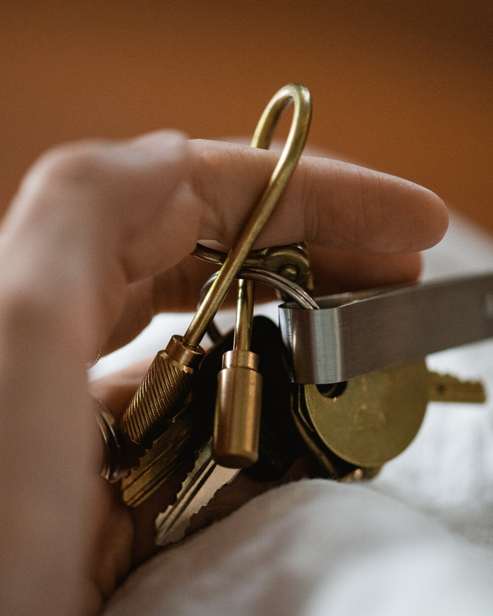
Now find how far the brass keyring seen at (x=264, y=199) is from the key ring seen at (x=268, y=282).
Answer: Just about 1.5 centimetres.
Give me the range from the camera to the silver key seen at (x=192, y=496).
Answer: About 16.5 centimetres from the camera.
